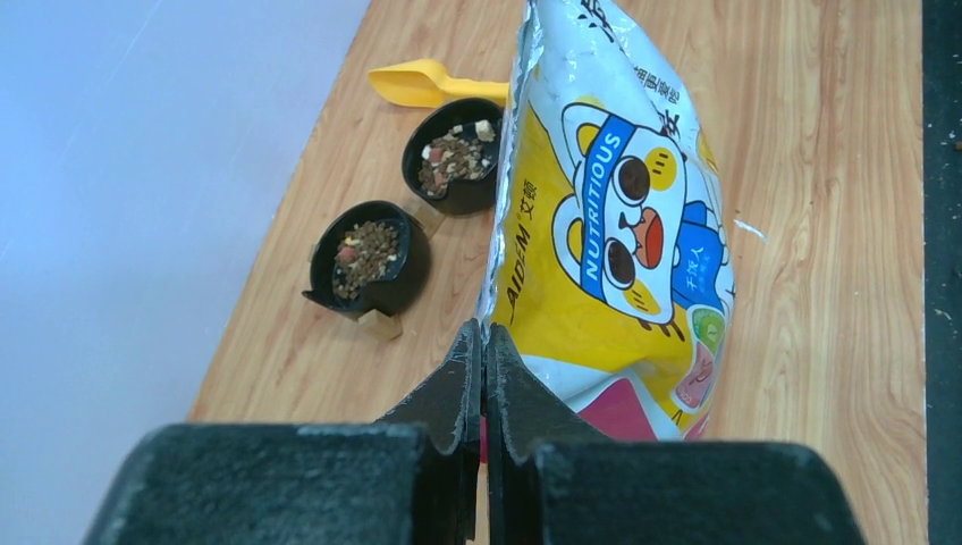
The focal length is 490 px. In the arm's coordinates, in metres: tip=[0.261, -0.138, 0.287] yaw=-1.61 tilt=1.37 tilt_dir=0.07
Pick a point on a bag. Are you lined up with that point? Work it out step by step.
Bag: at (609, 290)
Spot straight below the gripper: (653, 443)
Error right in the image ~ 0.022 m (measured in the arm's xy plane; from this camera angle, the point appears left of the landing spot)
Error up in the image ~ 0.041 m
Image right, in the arm's axes = (cos(yaw), sin(yaw)) = (cos(-1.61), sin(-1.61)) = (-0.039, -0.999)
Image up, in the arm's axes = (-sin(yaw), cos(yaw)) = (0.999, -0.039)
Move = error right * image right + error up * image up = 0.022 * (-0.039, -0.999) + 0.041 * (0.999, -0.039) = (0.040, -0.024) m
Goal = tip + move = (0.261, -0.138) + (0.040, -0.024) = (0.301, -0.162) m
Length of the move = sqrt(0.040**2 + (-0.024)**2) = 0.047 m
Lined up (within 0.02 m)? 0.047 >= 0.02, so no
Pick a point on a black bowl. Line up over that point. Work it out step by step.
Black bowl: at (389, 294)
Spot straight below the gripper: (653, 443)
Error right in the image ~ -0.224 m
Error up in the image ~ 0.144 m
Image right, in the arm's axes = (cos(yaw), sin(yaw)) = (cos(-1.61), sin(-1.61)) = (-0.039, -0.999)
Image up, in the arm's axes = (-sin(yaw), cos(yaw)) = (0.999, -0.039)
Move = error right * image right + error up * image up = -0.224 * (-0.039, -0.999) + 0.144 * (0.999, -0.039) = (0.153, 0.218) m
Goal = tip + move = (0.261, -0.138) + (0.153, 0.218) = (0.414, 0.080) m
Length of the move = sqrt(0.153**2 + 0.218**2) = 0.266 m
Lined up to begin with (within 0.02 m)? 0.266 >= 0.02, so no
